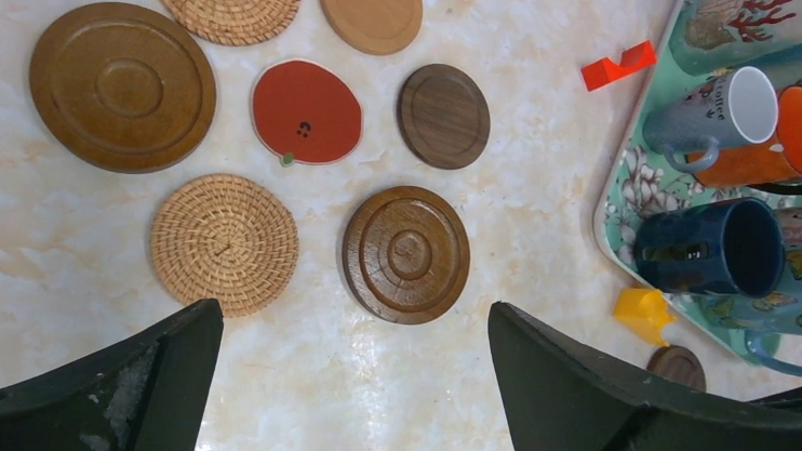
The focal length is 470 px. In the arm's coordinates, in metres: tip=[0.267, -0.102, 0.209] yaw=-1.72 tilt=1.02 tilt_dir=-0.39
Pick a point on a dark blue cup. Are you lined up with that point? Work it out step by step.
Dark blue cup: at (708, 248)
Where the gripper would land if lowered straight down: (250, 309)
Gap right in the image ~ 0.379 m
Gap up in the image ~ 0.052 m
Image right, in the arm's axes = (cos(yaw), sin(yaw)) = (cos(-1.72), sin(-1.72)) = (-0.149, -0.989)
Image up, in the arm's axes = (-sin(yaw), cos(yaw)) = (0.989, -0.149)
Move = gap right * image right + gap up * image up = 0.379 * (-0.149, -0.989) + 0.052 * (0.989, -0.149) = (-0.005, -0.383) m
Target = tip + move = (0.267, -0.102) + (-0.005, -0.383) = (0.262, -0.485) m
Length of the move = sqrt((-0.005)**2 + (-0.383)**2) = 0.383 m
Lined up (within 0.02 m)? 0.383 >= 0.02, so no
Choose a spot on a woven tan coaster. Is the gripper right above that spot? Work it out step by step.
Woven tan coaster: at (224, 238)
Where the gripper would land if lowered straight down: (250, 309)
Gap right in the image ~ -0.019 m
Gap up in the image ~ 0.049 m
Image right, in the arm's axes = (cos(yaw), sin(yaw)) = (cos(-1.72), sin(-1.72)) = (-0.149, -0.989)
Image up, in the arm's axes = (-sin(yaw), cos(yaw)) = (0.989, -0.149)
Move = gap right * image right + gap up * image up = -0.019 * (-0.149, -0.989) + 0.049 * (0.989, -0.149) = (0.051, 0.011) m
Target = tip + move = (0.267, -0.102) + (0.051, 0.011) = (0.318, -0.091) m
Length of the move = sqrt(0.051**2 + 0.011**2) = 0.052 m
Lined up (within 0.02 m)? 0.052 >= 0.02, so no
